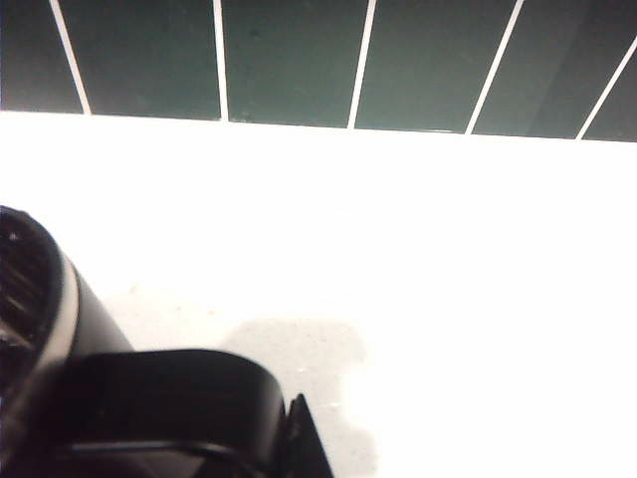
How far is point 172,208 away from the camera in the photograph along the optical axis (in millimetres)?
297

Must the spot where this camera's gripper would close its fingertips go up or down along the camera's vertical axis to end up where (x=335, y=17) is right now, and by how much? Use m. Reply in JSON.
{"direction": "up", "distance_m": 0.151}

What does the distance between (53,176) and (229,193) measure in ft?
0.344

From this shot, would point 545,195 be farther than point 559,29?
Yes

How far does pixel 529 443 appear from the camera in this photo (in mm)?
218

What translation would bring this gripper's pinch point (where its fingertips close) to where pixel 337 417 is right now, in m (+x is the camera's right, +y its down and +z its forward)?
(0.015, 0.049, 0.120)

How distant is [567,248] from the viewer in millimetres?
314

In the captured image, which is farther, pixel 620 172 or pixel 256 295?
pixel 620 172

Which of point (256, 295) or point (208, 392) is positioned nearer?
point (208, 392)

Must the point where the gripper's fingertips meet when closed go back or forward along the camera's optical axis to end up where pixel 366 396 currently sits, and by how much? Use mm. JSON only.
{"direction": "forward", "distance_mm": 129}

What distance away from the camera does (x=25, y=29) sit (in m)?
0.225

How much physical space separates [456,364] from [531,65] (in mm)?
177

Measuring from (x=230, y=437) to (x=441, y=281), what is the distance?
227 millimetres

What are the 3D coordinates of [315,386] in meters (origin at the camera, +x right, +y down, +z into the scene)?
(-0.005, 0.074, 0.226)

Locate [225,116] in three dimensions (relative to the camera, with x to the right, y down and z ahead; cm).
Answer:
(-5.9, -7.2, 27.0)

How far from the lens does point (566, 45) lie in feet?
0.841

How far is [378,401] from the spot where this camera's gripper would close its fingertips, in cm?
14.0

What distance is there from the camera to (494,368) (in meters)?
0.243

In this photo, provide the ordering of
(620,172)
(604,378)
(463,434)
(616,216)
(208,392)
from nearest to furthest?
(208,392)
(463,434)
(604,378)
(620,172)
(616,216)

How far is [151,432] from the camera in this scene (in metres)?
0.072

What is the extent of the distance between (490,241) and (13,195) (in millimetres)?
309

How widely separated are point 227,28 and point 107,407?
0.210 meters

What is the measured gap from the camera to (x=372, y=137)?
0.938 feet

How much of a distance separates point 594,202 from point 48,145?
0.363 m

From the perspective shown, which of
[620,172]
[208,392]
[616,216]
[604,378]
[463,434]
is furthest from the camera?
[616,216]

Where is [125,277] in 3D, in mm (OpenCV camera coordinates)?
(-112, 22, 256)

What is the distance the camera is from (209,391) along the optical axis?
3.06 inches
